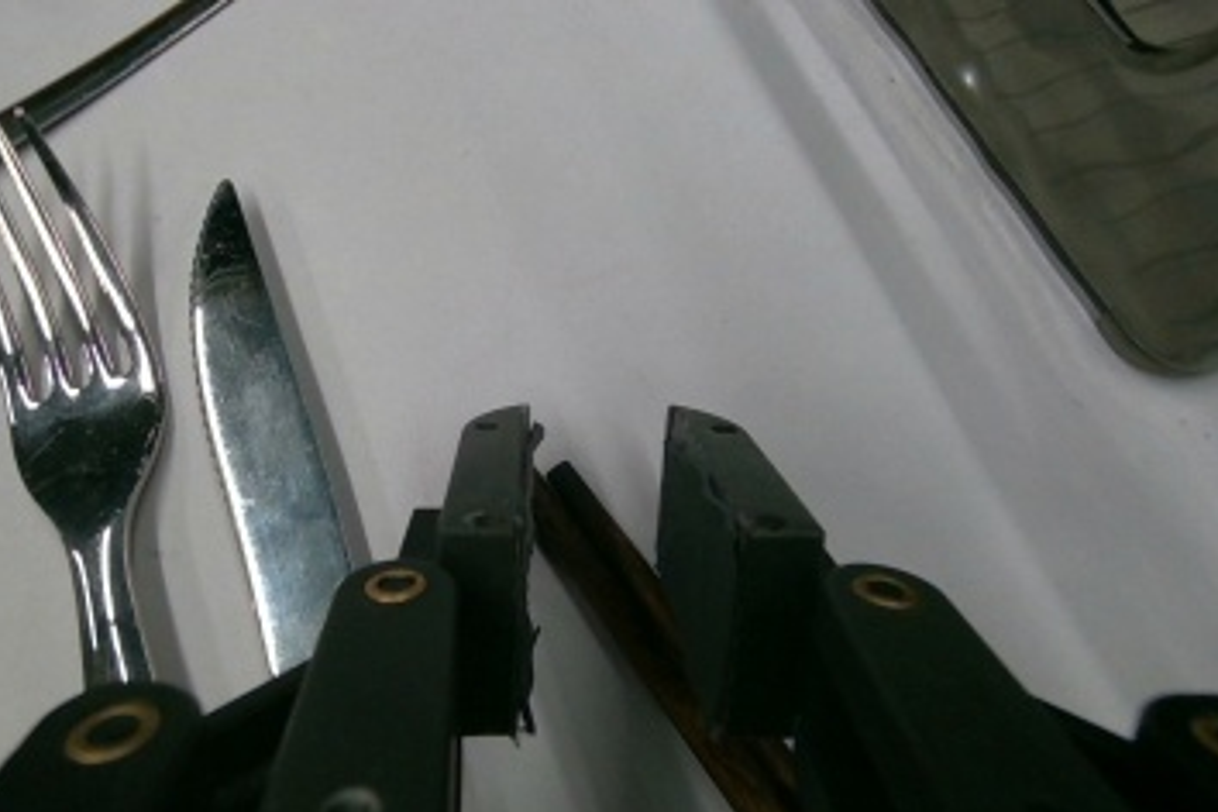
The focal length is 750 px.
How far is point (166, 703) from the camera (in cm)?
5.5
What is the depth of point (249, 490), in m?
0.11
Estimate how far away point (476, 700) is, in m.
0.07
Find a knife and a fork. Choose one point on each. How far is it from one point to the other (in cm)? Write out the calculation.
Knife: at (263, 404), depth ≈ 11.4 cm
Fork: at (84, 397), depth ≈ 11.4 cm
Offset across the image ≈ 2.8 cm
Depth offset = 11.4 − 11.4 = 0.0 cm
Distance = √(offset across the image² + depth offset²) = √(2.8² + 0.0²) = 2.8 cm
